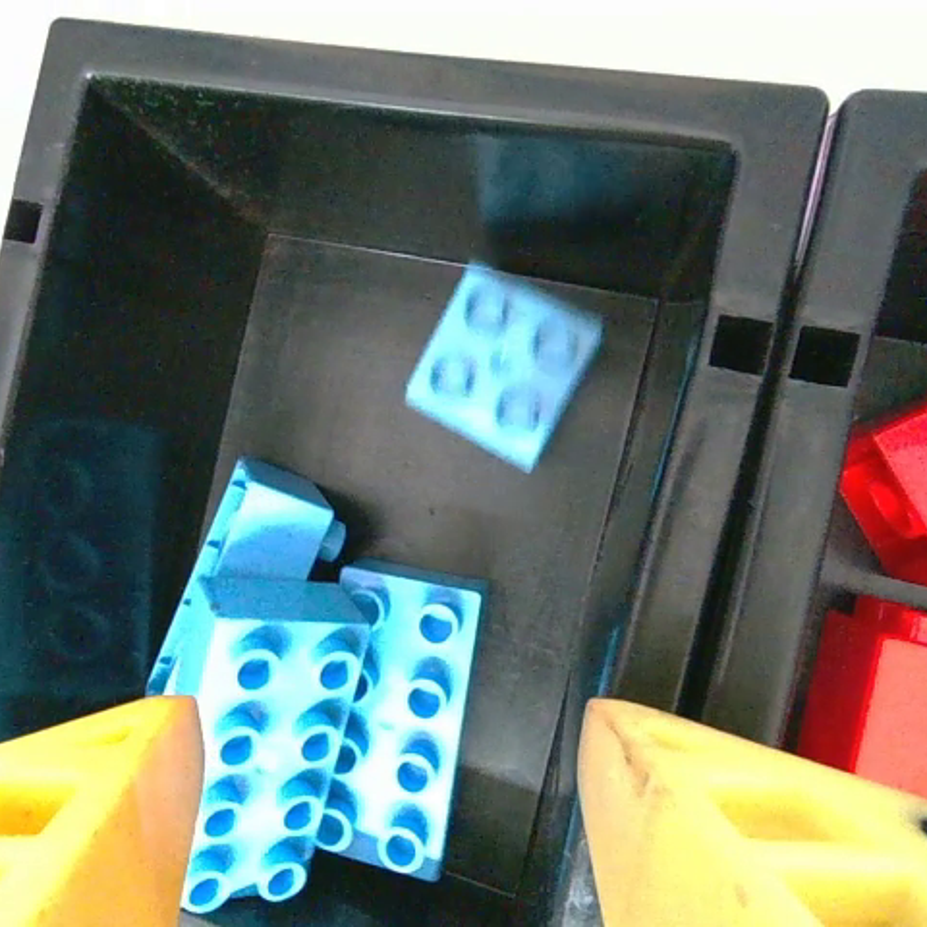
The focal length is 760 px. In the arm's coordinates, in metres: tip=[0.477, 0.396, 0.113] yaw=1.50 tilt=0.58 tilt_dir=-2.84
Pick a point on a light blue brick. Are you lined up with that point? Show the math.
Light blue brick: at (503, 364)
Where the gripper would land: (465, 645)
Gap right in the image ≈ 0.008 m
Gap up in the image ≈ 0.059 m
Image right, in the arm's axes = (cos(yaw), sin(yaw)) = (cos(1.50), sin(1.50)) = (0.071, 0.997)
Image up, in the arm's axes = (-sin(yaw), cos(yaw)) = (-0.997, 0.071)
Move = gap right · image right + gap up · image up = 0.008 · (0.071, 0.997) + 0.059 · (-0.997, 0.071) = (-0.058, 0.012) m
Goal = tip + move = (0.477, 0.396) + (-0.058, 0.012) = (0.419, 0.408) m
Distance to move = √((-0.058)² + 0.012²) = 0.059 m
Lined up (within 0.02 m)? 0.059 ≥ 0.02, so no
